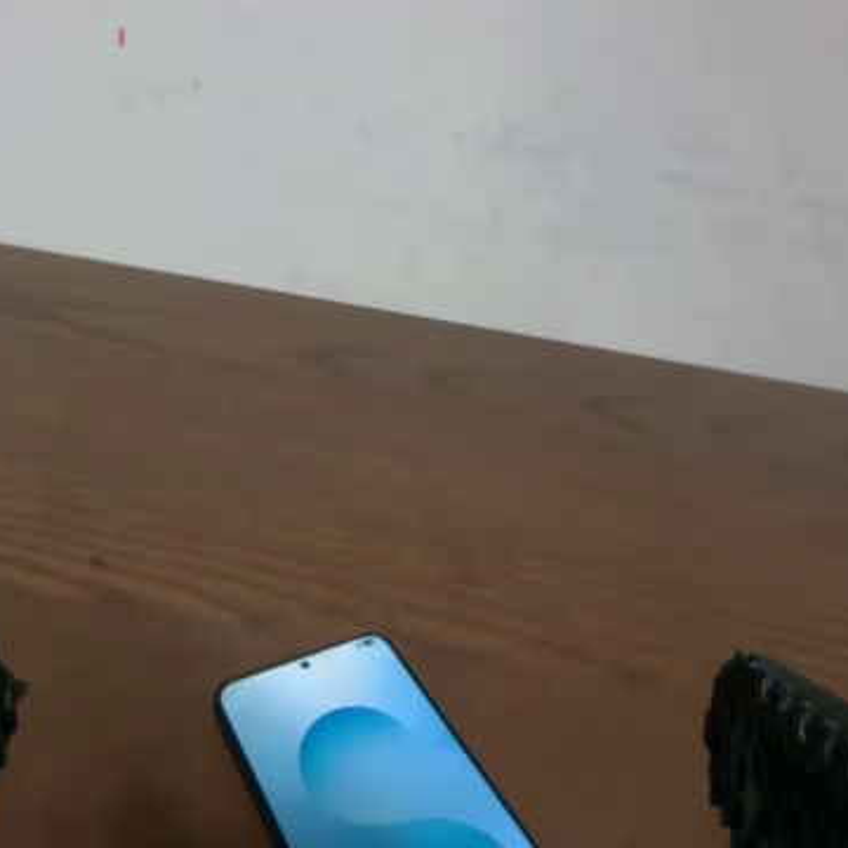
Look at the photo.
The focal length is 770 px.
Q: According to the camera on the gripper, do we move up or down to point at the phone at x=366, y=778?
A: Down.
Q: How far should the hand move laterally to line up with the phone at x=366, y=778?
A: 0.3 cm right.
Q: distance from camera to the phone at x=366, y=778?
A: Approx. 25.8 cm.
